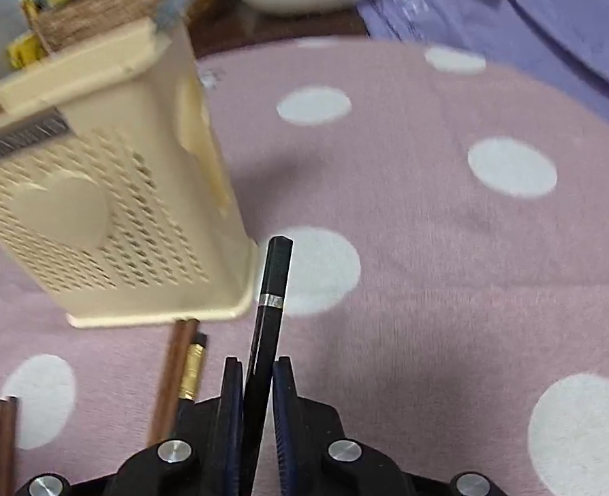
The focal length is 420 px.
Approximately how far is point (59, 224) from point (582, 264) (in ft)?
0.973

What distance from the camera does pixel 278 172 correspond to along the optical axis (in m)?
0.327

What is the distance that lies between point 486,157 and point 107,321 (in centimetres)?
29.7

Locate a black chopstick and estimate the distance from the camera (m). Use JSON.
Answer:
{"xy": [270, 292], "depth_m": 0.133}

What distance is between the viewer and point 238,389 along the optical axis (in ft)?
0.336

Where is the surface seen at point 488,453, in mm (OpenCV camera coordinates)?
(87, 92, 163)

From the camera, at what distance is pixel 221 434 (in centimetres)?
8.3

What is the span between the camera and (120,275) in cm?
21.3

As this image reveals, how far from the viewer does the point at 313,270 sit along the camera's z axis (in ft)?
0.830

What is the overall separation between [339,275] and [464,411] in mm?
107

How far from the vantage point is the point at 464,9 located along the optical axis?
51.8 centimetres

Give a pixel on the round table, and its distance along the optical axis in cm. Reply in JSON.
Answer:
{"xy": [460, 265], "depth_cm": 23.7}

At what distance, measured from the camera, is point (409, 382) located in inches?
7.68

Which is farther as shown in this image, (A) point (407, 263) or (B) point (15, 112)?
(A) point (407, 263)

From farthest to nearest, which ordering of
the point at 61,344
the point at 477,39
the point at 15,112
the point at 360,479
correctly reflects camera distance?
the point at 477,39
the point at 61,344
the point at 15,112
the point at 360,479

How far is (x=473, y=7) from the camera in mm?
511

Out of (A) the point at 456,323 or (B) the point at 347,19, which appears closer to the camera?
(A) the point at 456,323

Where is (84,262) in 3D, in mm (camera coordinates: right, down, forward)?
(-118, 7, 204)

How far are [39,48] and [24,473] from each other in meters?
0.991
